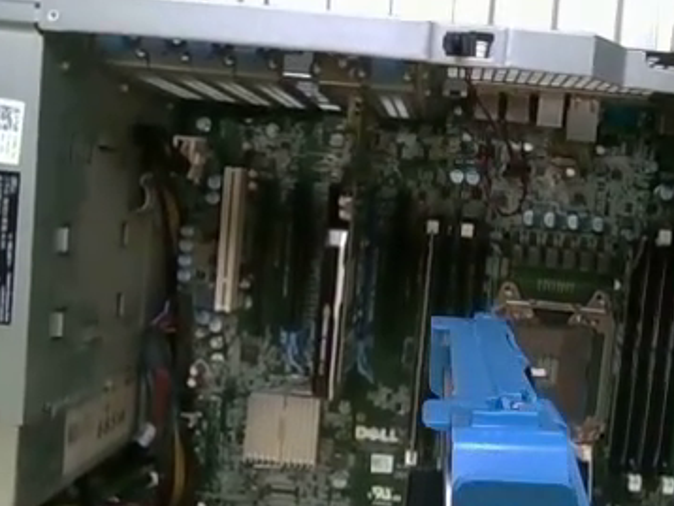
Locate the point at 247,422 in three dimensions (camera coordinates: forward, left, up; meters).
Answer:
(0.468, 0.054, -0.105)

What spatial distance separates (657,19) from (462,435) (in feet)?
1.330

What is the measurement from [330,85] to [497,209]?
0.143 metres

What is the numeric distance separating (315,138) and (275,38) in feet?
0.508

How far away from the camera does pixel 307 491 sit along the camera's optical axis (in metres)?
0.470

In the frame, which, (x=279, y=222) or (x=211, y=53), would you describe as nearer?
(x=211, y=53)

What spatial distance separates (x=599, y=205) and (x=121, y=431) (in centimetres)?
30.9

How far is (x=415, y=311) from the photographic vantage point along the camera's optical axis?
45.3 centimetres

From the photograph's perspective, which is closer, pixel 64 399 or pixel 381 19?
pixel 381 19

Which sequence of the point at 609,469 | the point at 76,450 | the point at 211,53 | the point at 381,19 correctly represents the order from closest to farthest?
the point at 381,19 < the point at 211,53 < the point at 76,450 < the point at 609,469

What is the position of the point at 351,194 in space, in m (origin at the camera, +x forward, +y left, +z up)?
(0.394, -0.008, 0.030)

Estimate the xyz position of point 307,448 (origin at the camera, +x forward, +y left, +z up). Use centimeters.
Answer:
(46.4, 1.7, -12.1)

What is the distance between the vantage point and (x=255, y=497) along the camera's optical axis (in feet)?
1.559

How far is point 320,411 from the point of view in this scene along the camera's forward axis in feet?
1.525

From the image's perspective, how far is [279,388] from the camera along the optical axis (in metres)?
0.466

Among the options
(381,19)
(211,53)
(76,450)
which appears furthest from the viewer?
(76,450)

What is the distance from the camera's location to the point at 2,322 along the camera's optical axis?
331 millimetres

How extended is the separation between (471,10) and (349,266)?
0.188 metres

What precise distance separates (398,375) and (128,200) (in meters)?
0.185

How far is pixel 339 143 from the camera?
0.455 meters

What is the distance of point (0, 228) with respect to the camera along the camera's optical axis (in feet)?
1.081

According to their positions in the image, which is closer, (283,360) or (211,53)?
(211,53)

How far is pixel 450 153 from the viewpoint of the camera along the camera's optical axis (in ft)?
1.463
